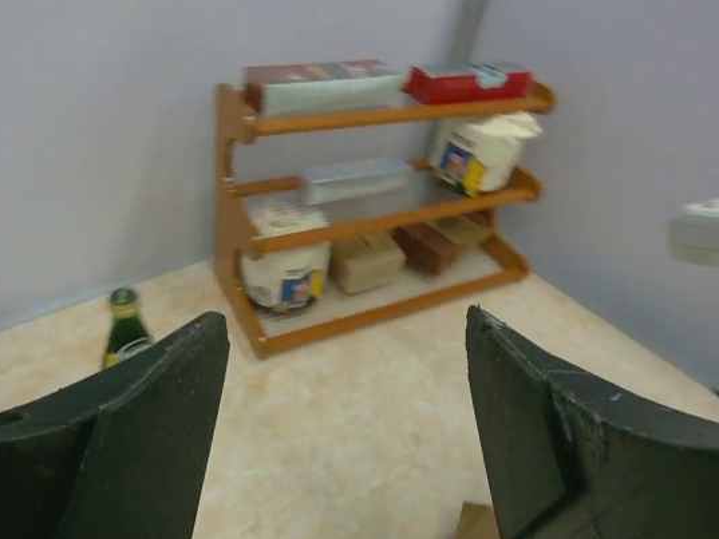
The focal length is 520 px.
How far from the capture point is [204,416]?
0.414ft

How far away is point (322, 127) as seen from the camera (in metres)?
0.610

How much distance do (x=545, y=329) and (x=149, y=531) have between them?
80.9 centimetres

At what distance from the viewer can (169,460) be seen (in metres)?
0.102

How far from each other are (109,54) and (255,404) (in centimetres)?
43.9

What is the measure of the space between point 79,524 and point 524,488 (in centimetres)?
7.7

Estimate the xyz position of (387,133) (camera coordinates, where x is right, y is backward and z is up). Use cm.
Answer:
(4.6, -86.1, 22.6)

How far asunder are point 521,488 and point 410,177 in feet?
2.507

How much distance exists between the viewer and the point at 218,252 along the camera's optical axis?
743 millimetres

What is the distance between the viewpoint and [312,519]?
0.543m

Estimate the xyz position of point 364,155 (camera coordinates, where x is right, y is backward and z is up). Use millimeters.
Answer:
(8, -843, 184)

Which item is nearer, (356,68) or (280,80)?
(280,80)

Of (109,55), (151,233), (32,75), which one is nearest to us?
(32,75)

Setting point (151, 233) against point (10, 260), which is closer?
point (10, 260)

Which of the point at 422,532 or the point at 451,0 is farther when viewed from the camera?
the point at 451,0

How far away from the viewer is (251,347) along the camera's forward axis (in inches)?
27.62

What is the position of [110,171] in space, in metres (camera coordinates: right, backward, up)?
(-0.317, -0.648, 0.124)

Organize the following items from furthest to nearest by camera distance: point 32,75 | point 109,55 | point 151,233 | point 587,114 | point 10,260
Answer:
point 587,114
point 151,233
point 10,260
point 109,55
point 32,75

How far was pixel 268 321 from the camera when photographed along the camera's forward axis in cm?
73.7

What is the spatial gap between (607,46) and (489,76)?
0.219 meters

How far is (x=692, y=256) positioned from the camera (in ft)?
0.936

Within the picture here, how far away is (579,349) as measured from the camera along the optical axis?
0.808m
